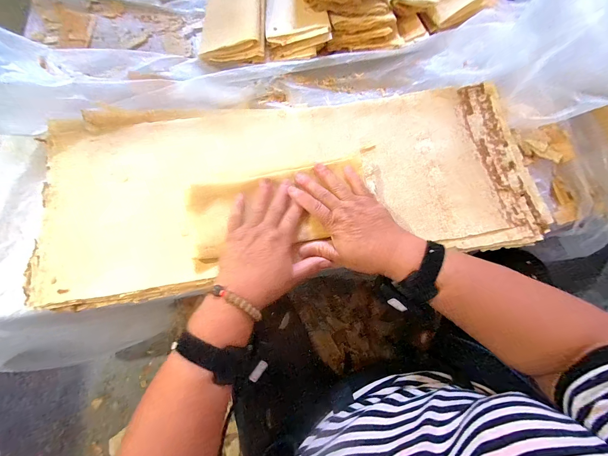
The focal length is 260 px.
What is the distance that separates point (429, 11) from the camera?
1.629ft

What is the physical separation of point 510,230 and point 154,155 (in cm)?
54.9

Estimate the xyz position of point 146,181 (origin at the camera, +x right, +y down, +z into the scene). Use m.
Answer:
(-0.233, -0.068, 0.392)

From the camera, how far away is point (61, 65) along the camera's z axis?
440mm

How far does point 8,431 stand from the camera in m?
0.694

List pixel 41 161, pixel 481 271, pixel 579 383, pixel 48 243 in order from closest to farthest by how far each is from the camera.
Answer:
pixel 579 383 < pixel 481 271 < pixel 48 243 < pixel 41 161

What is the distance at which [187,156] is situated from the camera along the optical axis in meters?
0.412

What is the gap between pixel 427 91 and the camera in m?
0.461

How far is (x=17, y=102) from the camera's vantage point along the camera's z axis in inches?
15.33

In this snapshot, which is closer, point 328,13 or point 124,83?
point 124,83

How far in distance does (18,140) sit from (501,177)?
0.765 meters

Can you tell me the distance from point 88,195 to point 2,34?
0.281m

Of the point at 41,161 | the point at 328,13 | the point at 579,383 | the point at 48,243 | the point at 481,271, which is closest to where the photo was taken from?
the point at 579,383

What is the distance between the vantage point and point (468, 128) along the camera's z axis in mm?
451

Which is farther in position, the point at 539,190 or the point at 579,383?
the point at 539,190

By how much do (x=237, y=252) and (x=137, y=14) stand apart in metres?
0.557

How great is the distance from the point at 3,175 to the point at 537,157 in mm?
838

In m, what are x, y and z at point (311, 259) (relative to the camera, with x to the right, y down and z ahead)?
(0.009, 0.042, 0.347)

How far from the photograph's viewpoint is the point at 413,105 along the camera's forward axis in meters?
0.455

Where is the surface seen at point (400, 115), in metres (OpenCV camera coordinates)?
(0.164, -0.190, 0.450)

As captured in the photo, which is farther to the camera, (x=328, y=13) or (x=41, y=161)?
(x=328, y=13)

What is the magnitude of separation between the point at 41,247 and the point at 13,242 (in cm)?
4.5

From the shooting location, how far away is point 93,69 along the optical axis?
1.479 feet
